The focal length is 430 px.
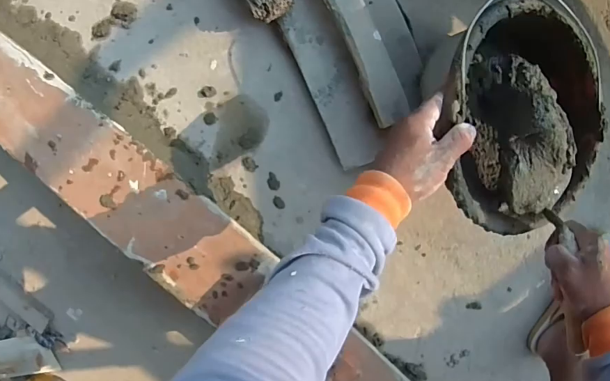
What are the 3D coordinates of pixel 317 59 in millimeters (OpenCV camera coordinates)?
(22, -175, 554)

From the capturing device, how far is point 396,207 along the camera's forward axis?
14.28 inches

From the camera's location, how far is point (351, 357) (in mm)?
548

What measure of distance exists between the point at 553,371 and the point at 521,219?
0.296 meters

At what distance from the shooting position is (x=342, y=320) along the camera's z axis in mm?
330

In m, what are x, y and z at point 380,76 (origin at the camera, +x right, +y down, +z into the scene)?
(0.094, -0.139, 0.503)

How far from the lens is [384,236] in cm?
35.0

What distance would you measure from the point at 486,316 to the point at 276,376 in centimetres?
50.3

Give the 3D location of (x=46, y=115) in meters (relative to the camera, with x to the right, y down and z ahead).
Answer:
(-0.357, -0.123, 0.526)

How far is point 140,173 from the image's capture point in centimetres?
53.7

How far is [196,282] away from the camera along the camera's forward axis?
1.874 ft

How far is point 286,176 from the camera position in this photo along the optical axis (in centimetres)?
61.9

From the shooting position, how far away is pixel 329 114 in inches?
22.56

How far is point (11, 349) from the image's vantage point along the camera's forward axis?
1074 millimetres
